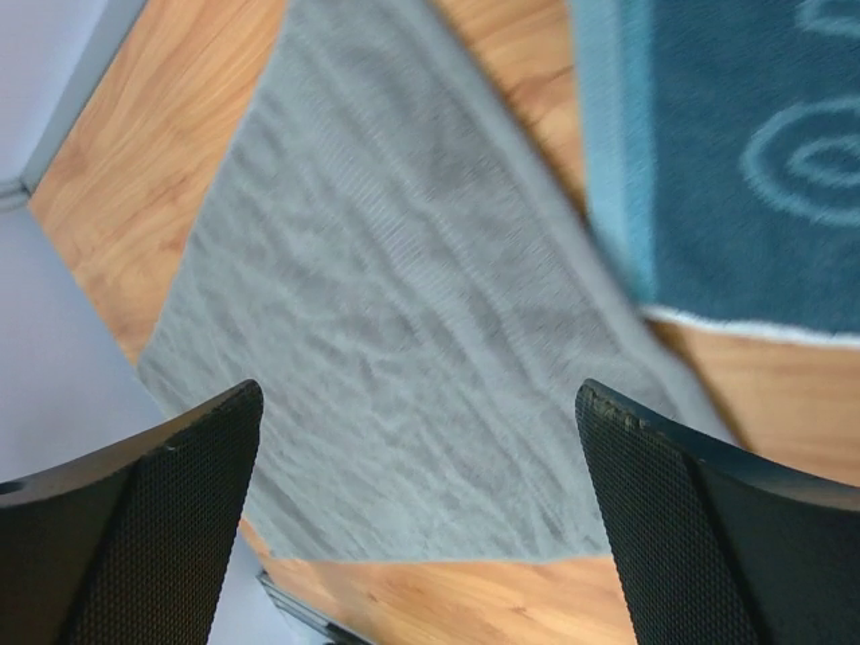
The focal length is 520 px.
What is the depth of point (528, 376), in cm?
28.2
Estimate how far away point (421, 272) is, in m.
0.29
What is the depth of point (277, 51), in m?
0.28
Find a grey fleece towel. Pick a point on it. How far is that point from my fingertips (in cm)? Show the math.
Where the fingertips would meet: at (420, 391), depth ~ 14.9 cm
Grey fleece towel: at (390, 262), depth ~ 30.6 cm
Forward = object depth - fingertip depth = 30.6 - 14.9 = 15.7 cm
Right of the fingertips ~ -1.9 cm
Down from the fingertips ~ -5.4 cm
Total distance = sqrt(forward**2 + right**2 + down**2) = sqrt(15.7**2 + (-1.9)**2 + (-5.4)**2) = 16.7 cm
